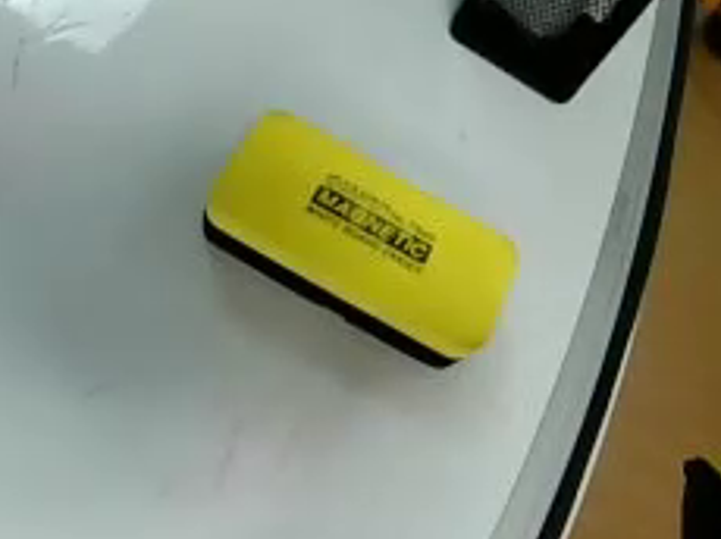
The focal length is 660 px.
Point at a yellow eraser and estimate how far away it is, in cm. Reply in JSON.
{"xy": [305, 205], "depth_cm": 22.7}
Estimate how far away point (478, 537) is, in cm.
20.7
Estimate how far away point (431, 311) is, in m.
0.22
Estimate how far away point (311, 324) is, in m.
0.23
